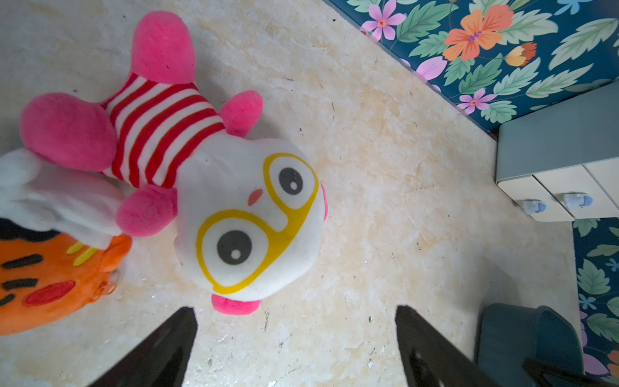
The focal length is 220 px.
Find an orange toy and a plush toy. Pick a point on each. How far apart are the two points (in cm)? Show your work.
Orange toy: pixel (54, 273), depth ~ 12.0 cm
Plush toy: pixel (243, 192), depth ~ 13.7 cm
Gap across the image ~ 11.0 cm
Depth gap = 13.7 - 12.0 = 1.7 cm
Distance = sqrt(gap across the image**2 + depth gap**2) = sqrt(11.0**2 + 1.7**2) = 11.1 cm
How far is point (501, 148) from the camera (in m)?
0.438
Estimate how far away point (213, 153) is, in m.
0.141
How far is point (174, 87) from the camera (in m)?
0.153
